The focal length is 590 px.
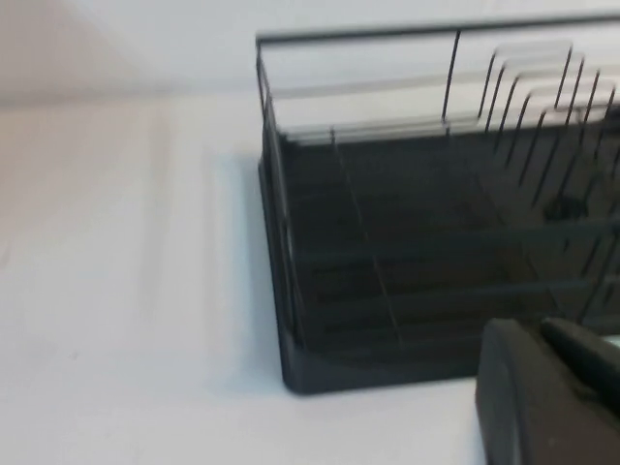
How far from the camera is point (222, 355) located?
44.8 cm

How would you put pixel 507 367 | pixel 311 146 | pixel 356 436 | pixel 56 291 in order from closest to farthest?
pixel 507 367 → pixel 356 436 → pixel 56 291 → pixel 311 146

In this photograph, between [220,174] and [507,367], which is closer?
[507,367]

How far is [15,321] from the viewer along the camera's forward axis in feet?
1.573

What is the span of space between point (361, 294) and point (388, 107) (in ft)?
1.120

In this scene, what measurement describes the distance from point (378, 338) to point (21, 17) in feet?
1.761

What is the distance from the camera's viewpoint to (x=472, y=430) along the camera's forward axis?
0.391 meters

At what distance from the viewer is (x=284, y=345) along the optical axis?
16.57 inches

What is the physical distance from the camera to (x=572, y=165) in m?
0.584

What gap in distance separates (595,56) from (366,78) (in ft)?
0.983

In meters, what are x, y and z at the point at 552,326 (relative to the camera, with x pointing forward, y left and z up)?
(0.110, -0.046, -0.016)

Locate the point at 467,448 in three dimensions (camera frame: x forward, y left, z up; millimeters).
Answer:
(381, -105, -134)

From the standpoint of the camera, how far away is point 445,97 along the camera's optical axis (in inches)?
28.99

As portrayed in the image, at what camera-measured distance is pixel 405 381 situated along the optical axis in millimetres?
413

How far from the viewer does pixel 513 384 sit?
0.092m

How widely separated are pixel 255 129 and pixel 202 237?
20.1 cm

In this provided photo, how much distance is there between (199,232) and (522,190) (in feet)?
1.024

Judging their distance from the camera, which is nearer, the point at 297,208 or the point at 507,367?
the point at 507,367

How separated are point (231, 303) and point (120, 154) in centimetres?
27.8

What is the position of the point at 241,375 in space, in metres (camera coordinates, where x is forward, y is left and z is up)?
(0.433, 0.046, -0.100)

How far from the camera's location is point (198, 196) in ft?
1.982

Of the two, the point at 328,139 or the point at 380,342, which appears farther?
the point at 328,139

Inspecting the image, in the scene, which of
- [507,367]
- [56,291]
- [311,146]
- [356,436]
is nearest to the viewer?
[507,367]
